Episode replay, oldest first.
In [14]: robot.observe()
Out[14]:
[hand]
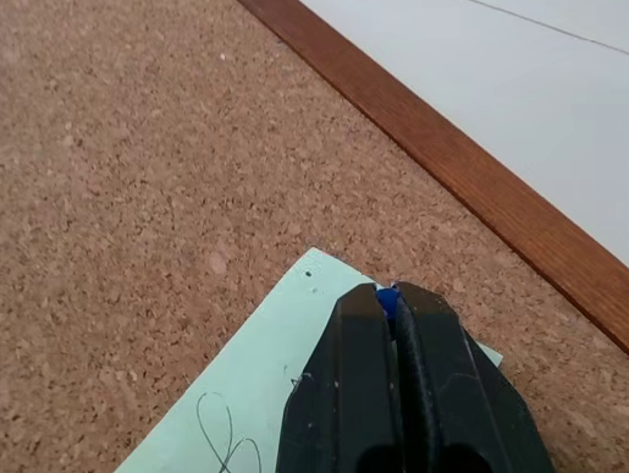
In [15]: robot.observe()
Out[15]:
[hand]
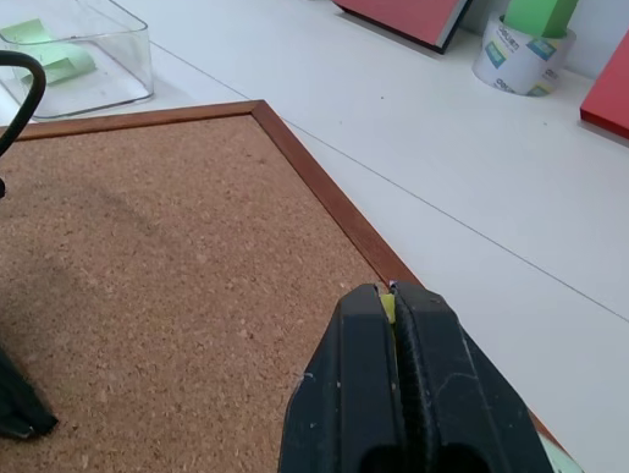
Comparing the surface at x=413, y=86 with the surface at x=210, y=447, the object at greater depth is the surface at x=413, y=86.
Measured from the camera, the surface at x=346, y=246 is 265 millimeters away.
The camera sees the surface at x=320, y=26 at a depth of 582 millimeters.
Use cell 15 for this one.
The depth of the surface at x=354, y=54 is 530 millimeters.
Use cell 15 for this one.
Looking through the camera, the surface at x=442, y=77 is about 509 millimeters away.
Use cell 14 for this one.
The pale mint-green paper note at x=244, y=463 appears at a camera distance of 91 millimeters.
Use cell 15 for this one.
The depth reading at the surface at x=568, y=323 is 258 millimeters.
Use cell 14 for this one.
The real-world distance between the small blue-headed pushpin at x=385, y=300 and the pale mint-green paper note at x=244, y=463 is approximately 41 millimeters.
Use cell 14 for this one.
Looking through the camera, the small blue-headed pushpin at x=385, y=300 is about 92 millimeters away.
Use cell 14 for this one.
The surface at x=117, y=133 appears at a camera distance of 146 millimeters.
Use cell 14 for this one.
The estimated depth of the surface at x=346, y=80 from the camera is 155 millimeters.
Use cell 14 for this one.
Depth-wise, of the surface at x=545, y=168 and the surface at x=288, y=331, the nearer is the surface at x=288, y=331.
